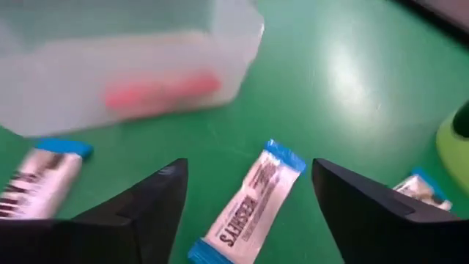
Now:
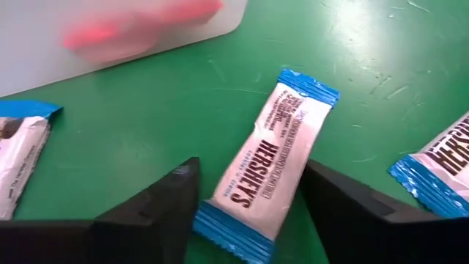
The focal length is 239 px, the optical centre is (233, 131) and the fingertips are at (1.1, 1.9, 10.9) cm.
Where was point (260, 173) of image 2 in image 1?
[242, 221]
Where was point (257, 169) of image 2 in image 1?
[241, 218]
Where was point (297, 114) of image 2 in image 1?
[274, 178]
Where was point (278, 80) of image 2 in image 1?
[263, 148]
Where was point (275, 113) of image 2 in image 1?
[258, 175]
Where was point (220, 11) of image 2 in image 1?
[221, 88]
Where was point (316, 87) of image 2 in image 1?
[290, 157]
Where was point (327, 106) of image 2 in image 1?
[296, 174]
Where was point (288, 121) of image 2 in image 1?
[267, 183]
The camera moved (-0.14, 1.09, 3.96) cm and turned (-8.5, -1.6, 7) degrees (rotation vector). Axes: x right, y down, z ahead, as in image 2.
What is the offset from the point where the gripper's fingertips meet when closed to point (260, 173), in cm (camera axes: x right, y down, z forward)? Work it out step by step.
Same point in image 1: (242, 221)
Lens distortion: small
Without the rotation = (242, 221) rotated by (8.5, 1.6, -7) degrees = (257, 181)
Disparity in y = 181 - 173 = 8 px, too small to triangulate
Depth ~ 10.0 cm
Right of the camera = (x - centre x) * depth / focal length = (260 - 233) * 10.0 / 239 = 1.1 cm
Down from the camera = (y - centre y) * depth / focal length = (173 - 131) * 10.0 / 239 = 1.8 cm
Offset = (right, down, depth) - fingertips = (1.1, 1.8, 10.0) - (1.1, 1.9, 10.9) = (0.0, -0.1, -0.9) cm
If I closed now, would that point be between the fingertips? yes
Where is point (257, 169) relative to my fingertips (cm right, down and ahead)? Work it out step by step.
Same point in image 1: (241, 218)
Lens distortion: small
Without the rotation = (241, 218) rotated by (8.5, 1.6, -7) degrees = (255, 178)
Disparity in y = 178 - 169 = 9 px, too small to triangulate
Depth ~ 10.0 cm
Right of the camera = (x - centre x) * depth / focal length = (257 - 233) * 10.0 / 239 = 1.0 cm
Down from the camera = (y - centre y) * depth / focal length = (169 - 131) * 10.0 / 239 = 1.6 cm
Offset = (right, down, depth) - fingertips = (1.0, 1.6, 10.0) - (1.1, 1.9, 10.9) = (-0.1, -0.3, -0.9) cm
If I closed now, would that point be between the fingertips? yes
